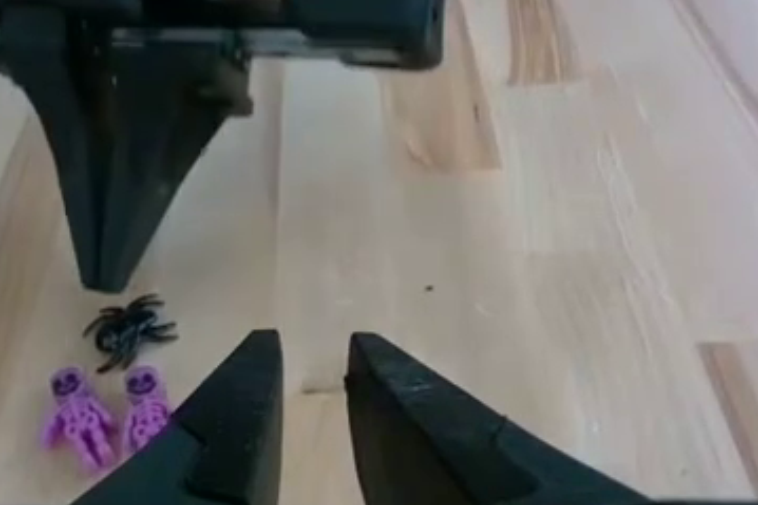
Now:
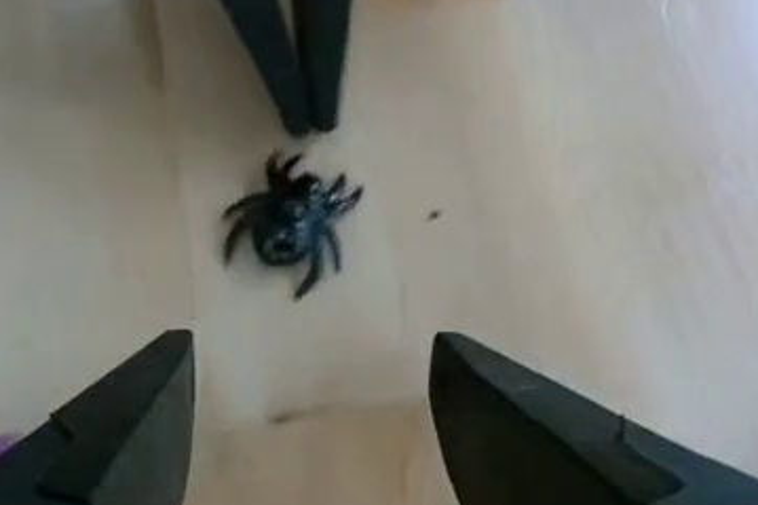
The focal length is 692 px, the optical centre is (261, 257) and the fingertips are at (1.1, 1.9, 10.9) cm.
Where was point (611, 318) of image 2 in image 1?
[542, 361]
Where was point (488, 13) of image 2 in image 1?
[487, 178]
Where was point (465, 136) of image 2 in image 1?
[458, 246]
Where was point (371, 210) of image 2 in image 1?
[389, 282]
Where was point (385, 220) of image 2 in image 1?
[397, 289]
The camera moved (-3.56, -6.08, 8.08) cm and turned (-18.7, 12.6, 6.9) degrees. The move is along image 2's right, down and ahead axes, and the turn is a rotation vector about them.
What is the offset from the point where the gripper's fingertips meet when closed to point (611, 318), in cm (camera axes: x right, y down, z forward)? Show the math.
In image 1: (542, 361)
Lens distortion: small
Without the rotation = (542, 361) rotated by (18.7, -12.6, -6.9) degrees = (375, 109)
Parallax in x = 375 - 611 = -236 px
Pixels from centre = 375 - 261 = 114 px
Depth = (focal length · move right - pixels from centre · move ahead) / parallax = (692 · (-3.56) - 114 · 8.08) / (-236) = (-2463.52 - 921.12) / (-236) = -3384.64 / (-236) = 14.3 cm
Right of the camera = (x - centre x) · depth / focal length = (611 - 261) · 14.3 / 692 = 7.2 cm
Down from the camera = (y - centre y) · depth / focal length = (318 - 257) · 14.3 / 692 = 1.3 cm
Offset = (right, down, depth) - fingertips = (7.2, 1.3, 14.3) - (1.1, 1.9, 10.9) = (6.1, -0.6, 3.4) cm
Between the fingers? no
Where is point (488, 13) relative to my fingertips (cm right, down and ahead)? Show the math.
In image 1: (487, 178)
Lens distortion: small
Without the rotation = (487, 178) rotated by (18.7, -12.6, -6.9) degrees = (315, -79)
Parallax in x = 315 - 488 = -173 px
Pixels from centre = 315 - 261 = 54 px
Depth = (focal length · move right - pixels from centre · move ahead) / parallax = (692 · (-3.56) - 54 · 8.08) / (-173) = (-2463.52 - 436.32) / (-173) = -2899.84 / (-173) = 16.8 cm
Right of the camera = (x - centre x) · depth / focal length = (488 - 261) · 16.8 / 692 = 5.5 cm
Down from the camera = (y - centre y) · depth / focal length = (13 - 257) · 16.8 / 692 = -5.9 cm
Offset = (right, down, depth) - fingertips = (5.5, -5.9, 16.8) - (1.1, 1.9, 10.9) = (4.4, -7.8, 5.9) cm
Between the fingers? no
